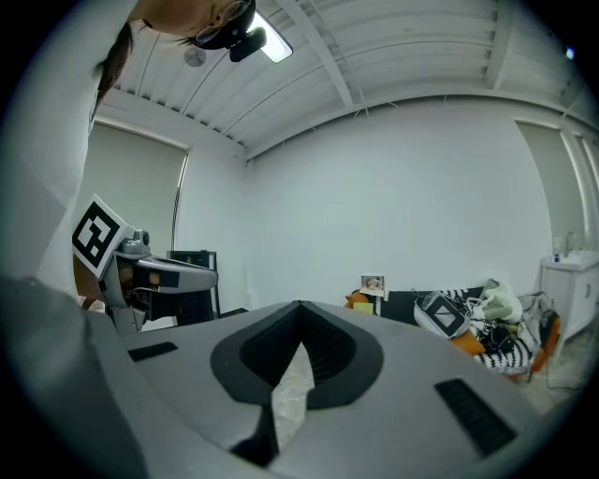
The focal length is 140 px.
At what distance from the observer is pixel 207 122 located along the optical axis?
159.3 cm

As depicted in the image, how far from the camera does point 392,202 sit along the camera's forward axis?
1194 millimetres

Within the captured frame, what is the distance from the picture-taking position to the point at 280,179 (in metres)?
1.991

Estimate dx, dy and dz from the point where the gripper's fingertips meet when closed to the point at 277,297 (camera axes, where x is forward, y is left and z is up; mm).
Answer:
(1741, 329, -778)

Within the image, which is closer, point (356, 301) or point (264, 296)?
point (356, 301)

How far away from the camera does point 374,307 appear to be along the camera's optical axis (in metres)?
1.126

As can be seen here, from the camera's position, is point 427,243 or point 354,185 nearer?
point 427,243

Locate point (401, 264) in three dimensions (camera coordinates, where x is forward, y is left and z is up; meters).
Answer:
(1.119, -0.903, -0.249)

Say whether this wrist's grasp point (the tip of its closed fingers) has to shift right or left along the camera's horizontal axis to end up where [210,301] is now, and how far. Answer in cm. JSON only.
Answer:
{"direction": "left", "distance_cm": 103.2}

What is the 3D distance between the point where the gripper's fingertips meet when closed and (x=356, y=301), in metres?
1.234

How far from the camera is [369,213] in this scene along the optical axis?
131.2cm

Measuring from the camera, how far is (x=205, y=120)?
154.7 cm

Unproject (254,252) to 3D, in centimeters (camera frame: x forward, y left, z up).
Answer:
(216.2, 75.6, -23.9)

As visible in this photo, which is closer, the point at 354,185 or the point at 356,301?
the point at 356,301

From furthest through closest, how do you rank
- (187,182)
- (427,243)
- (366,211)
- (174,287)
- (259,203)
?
(259,203), (187,182), (366,211), (427,243), (174,287)

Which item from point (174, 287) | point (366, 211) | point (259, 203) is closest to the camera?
point (174, 287)

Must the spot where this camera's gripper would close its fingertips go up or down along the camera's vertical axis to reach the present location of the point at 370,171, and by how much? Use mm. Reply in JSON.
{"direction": "up", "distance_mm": 742}

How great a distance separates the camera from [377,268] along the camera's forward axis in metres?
1.231

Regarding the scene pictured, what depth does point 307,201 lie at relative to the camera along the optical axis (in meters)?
1.709

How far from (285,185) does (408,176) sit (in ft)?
4.926

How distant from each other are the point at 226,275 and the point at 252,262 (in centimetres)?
45.3

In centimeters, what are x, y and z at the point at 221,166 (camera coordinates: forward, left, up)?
(196.1, 130.0, 113.3)

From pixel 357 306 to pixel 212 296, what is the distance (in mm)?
1793

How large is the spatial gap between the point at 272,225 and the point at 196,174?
1.364 meters

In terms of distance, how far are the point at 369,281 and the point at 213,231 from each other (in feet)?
6.809

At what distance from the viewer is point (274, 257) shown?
1923mm

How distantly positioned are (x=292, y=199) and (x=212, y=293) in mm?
1670
